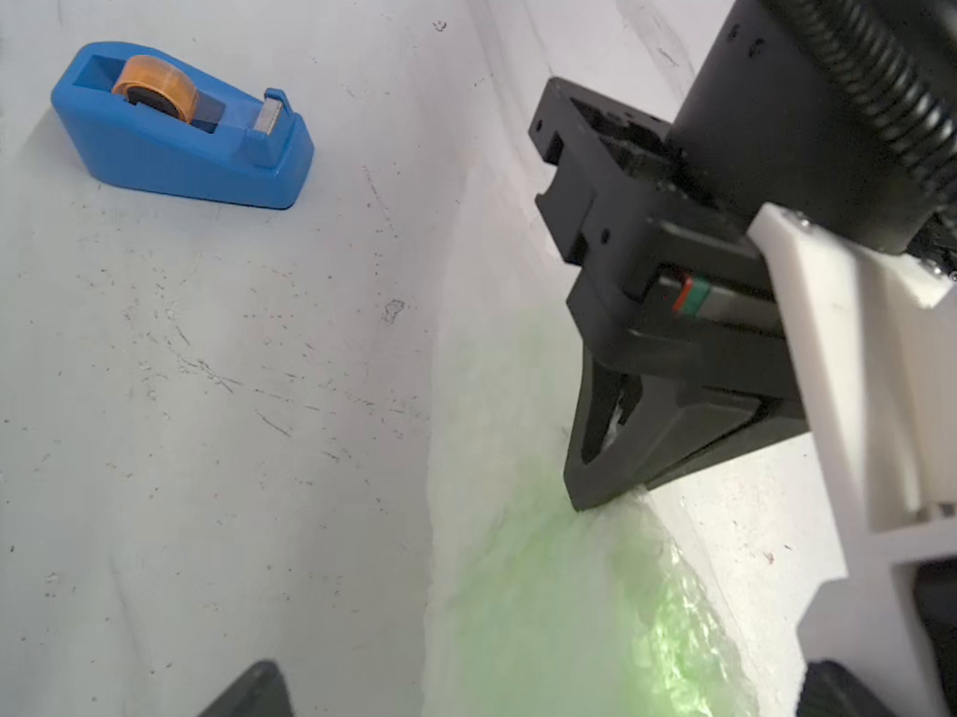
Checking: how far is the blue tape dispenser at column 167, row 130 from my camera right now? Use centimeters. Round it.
32 centimeters
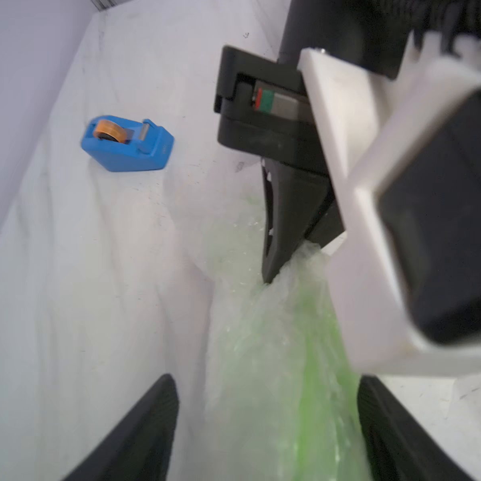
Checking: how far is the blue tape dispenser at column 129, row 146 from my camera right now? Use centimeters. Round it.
36 centimeters
